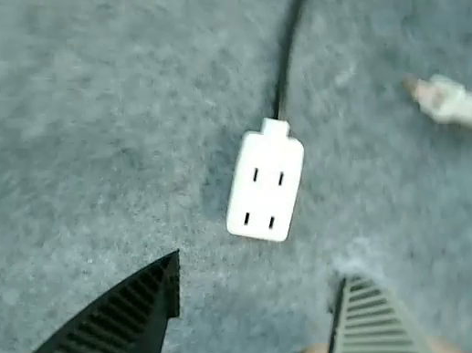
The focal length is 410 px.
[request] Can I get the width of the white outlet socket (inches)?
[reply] ~1.2 in
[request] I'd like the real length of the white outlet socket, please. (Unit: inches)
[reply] ~2.2 in
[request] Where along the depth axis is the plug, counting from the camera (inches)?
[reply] ~7.1 in
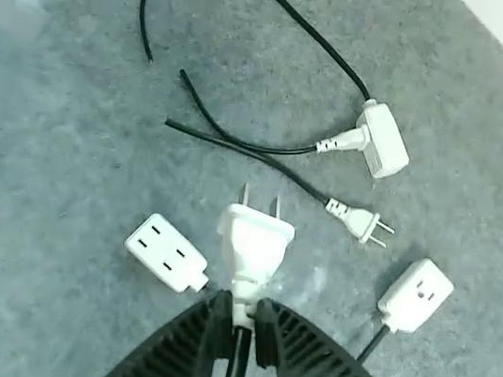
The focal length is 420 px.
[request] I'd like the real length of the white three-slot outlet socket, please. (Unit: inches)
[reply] ~2.3 in
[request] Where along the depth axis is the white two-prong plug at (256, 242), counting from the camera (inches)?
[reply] ~5.5 in
